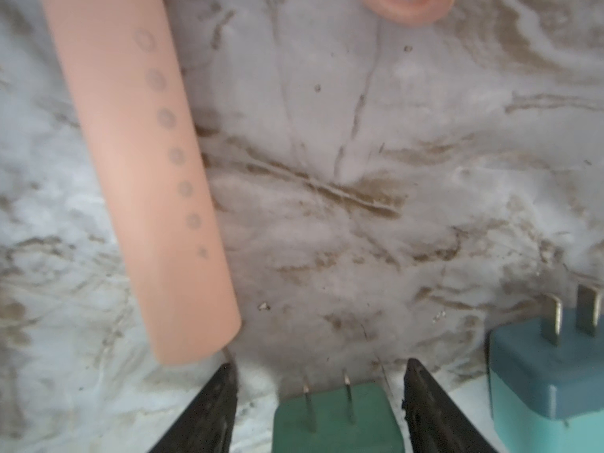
- How much should the claw move across and up or down to aim at the green plug adapter at pixel <336, 422>? Answer in a sentence.
- The offset is 0.6 cm to the right and 0.4 cm down.
- In this image, is the teal adapter at pixel <574, 373> less than 10 cm from the tips of the fingers? Yes or no?
- yes
- To get the tool pointing straight at the pink electric toothbrush at pixel <147, 163>, which way do I go and by how much? Tell me briefly.
- Approximately 3.8 cm to the left and 7.3 cm up.
